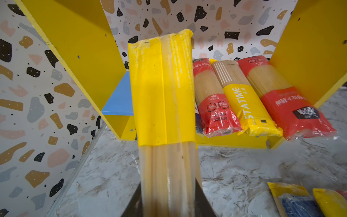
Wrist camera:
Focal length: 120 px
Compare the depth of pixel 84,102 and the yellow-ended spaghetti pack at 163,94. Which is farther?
That's pixel 84,102.

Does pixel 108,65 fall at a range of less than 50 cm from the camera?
Yes

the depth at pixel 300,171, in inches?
It's 13 in away.

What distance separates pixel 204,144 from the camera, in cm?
I'd say 39 cm.

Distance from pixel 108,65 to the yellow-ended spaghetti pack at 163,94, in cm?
Around 36 cm, point to point.

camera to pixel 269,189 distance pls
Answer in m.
The camera is 0.31 m from pixel 269,189.

